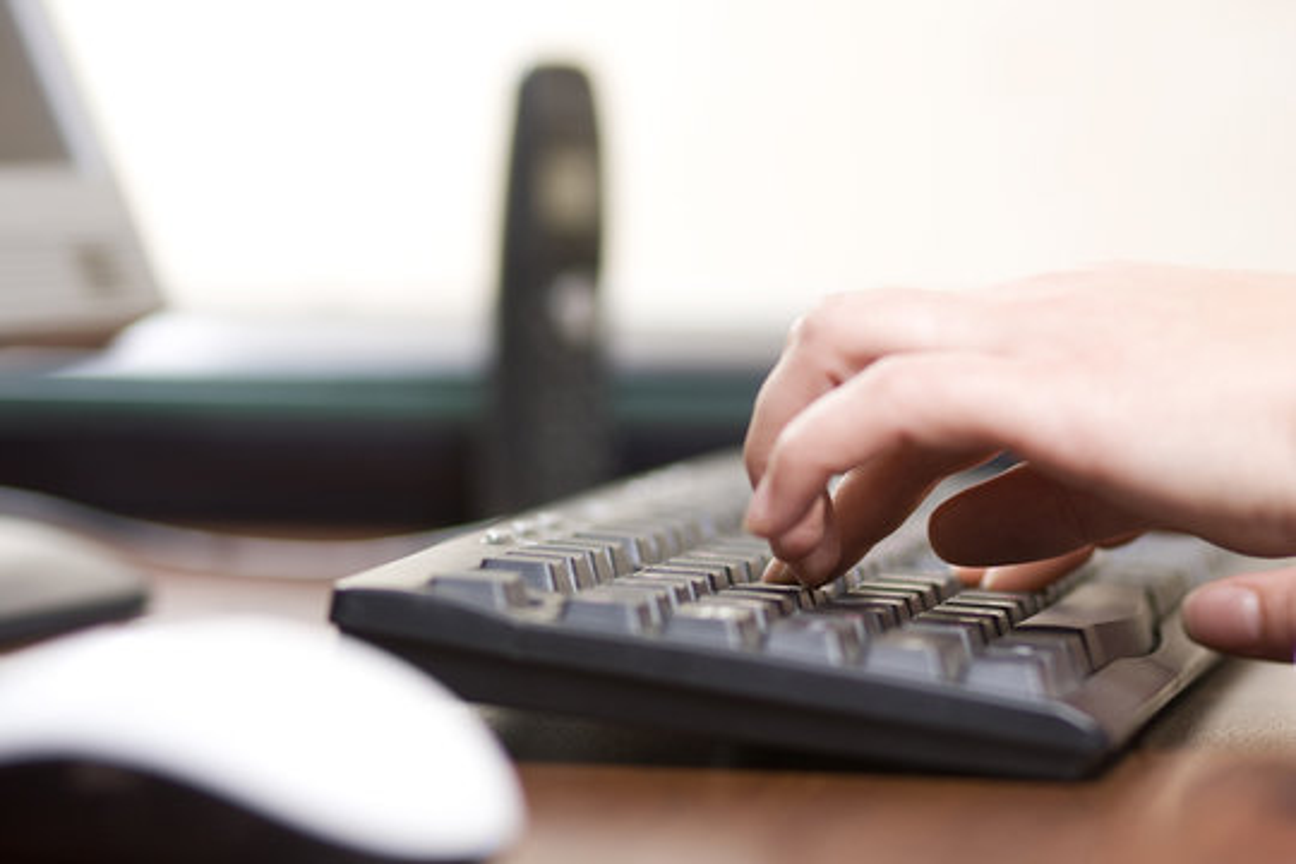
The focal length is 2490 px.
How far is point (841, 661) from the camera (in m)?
0.48
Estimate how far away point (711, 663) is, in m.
0.48
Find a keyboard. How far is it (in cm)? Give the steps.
Pixel: (786, 646)
Opposite edges: (339, 589), (1203, 668)
Size in pixels = sqrt((1203 - 339)^2 + (668 - 589)^2) = 868 px
Real size ≈ 17.5 cm
Depth = focal length * real size / size in pixels = 2490 * 17.5 / 868 = 50.2 cm
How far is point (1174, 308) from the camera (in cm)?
55.0
